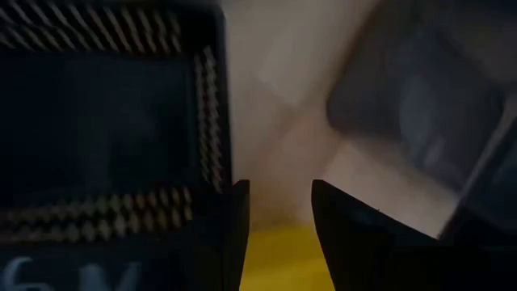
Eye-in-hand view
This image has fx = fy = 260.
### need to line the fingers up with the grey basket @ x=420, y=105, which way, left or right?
Right.

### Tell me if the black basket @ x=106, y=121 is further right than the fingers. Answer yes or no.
No.

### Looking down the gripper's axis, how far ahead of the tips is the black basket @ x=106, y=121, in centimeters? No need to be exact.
6cm.

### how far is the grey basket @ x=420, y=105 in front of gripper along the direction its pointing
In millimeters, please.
136mm.

